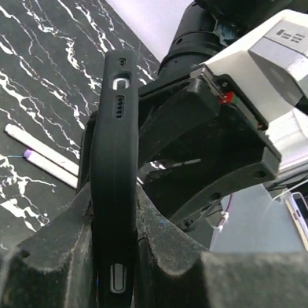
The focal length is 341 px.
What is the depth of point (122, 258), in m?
0.099
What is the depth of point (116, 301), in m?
0.103
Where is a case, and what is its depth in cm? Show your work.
Position in the image: (115, 136)
Edges: (91, 191), (135, 191)
Size in pixels = 135 - 91 = 44 px
Physical size ≈ 1.2 cm
Depth = focal length · physical size / size in pixels = 341 · 1.2 / 44 = 9.3 cm
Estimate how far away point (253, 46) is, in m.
0.171
